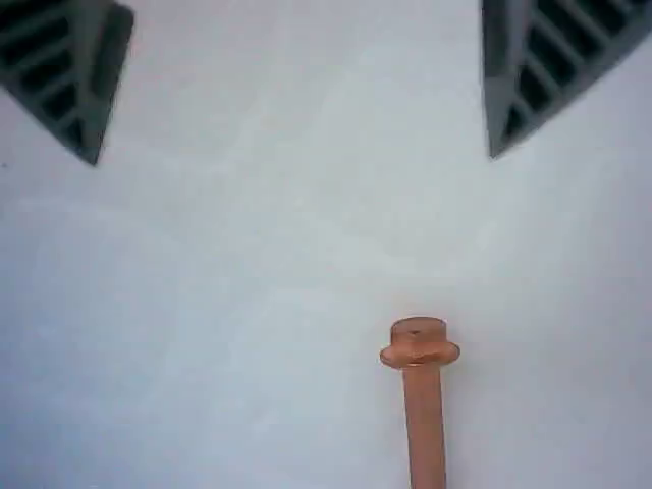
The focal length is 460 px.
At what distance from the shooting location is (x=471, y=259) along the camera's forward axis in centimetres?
29.1

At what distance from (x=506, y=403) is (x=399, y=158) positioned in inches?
6.51

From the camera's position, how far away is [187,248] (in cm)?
29.7

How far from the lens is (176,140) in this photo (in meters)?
0.313

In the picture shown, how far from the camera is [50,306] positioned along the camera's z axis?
290 millimetres

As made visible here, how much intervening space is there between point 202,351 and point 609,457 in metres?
0.246

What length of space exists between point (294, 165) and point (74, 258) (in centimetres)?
15.4

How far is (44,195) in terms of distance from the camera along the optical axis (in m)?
0.306

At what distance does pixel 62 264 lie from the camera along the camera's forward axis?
0.296m

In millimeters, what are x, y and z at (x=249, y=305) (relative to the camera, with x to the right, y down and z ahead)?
(-48, 38, 288)

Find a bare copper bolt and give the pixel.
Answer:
[419,398]

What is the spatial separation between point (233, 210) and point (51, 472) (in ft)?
0.619

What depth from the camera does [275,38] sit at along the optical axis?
1.070ft

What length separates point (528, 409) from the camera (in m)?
0.270

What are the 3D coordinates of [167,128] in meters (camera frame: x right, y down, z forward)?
(-0.108, -0.079, 0.315)
